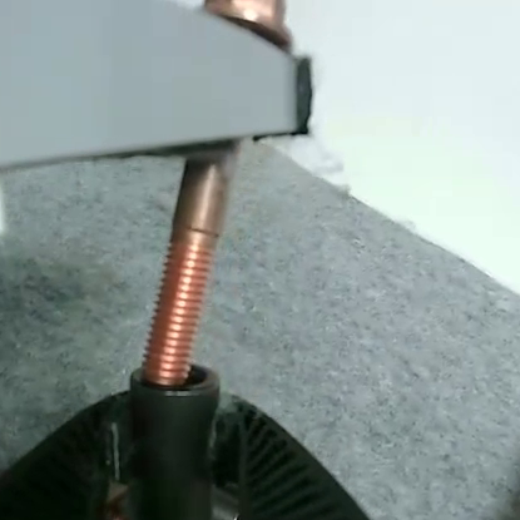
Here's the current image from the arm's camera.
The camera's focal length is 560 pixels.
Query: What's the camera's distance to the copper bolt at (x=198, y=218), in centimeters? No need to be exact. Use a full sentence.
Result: The camera is separated from the copper bolt at (x=198, y=218) by 11 cm.
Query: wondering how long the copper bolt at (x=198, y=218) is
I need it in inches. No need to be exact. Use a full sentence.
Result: The real-world length of the copper bolt at (x=198, y=218) comes to approximately 2 in.
